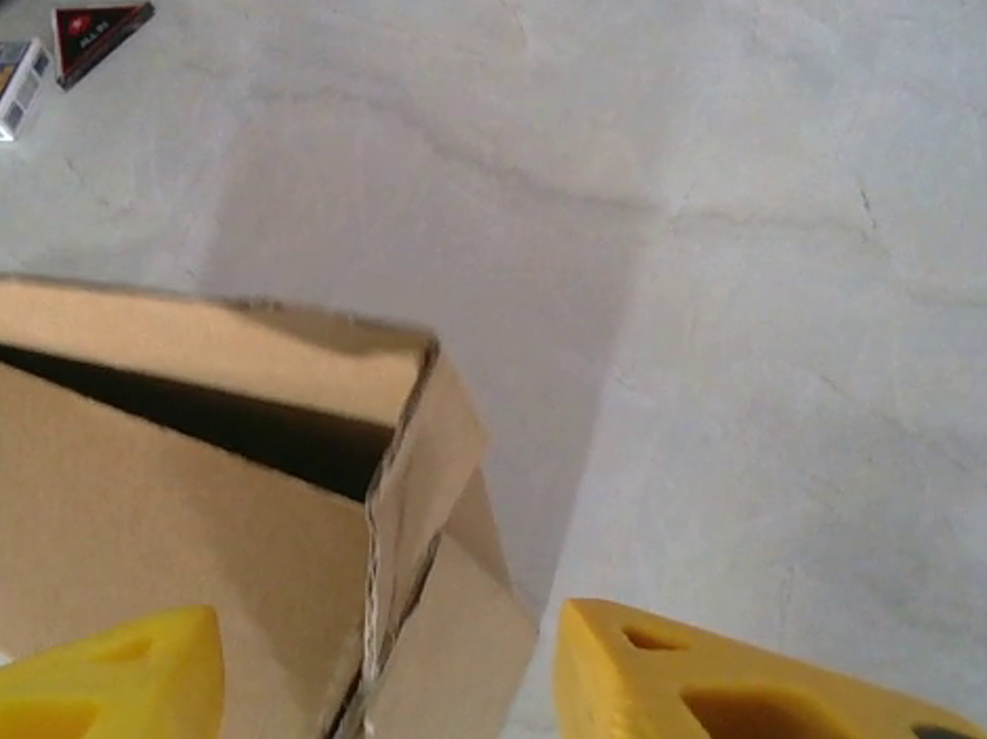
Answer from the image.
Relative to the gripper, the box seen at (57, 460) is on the left.
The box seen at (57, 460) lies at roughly 15.3 cm from the camera.
